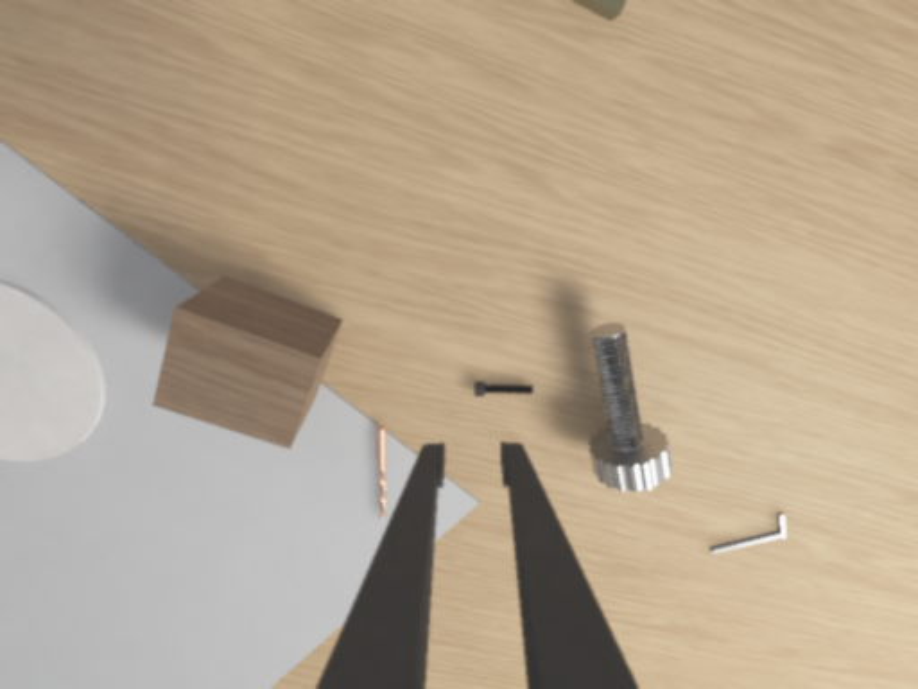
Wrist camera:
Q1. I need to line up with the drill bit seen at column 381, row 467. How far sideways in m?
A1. left by 0.047 meters

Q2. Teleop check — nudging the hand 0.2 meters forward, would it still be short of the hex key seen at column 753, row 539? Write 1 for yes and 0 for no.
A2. 0

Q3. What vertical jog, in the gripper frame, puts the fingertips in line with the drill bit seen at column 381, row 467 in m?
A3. down by 0.077 meters

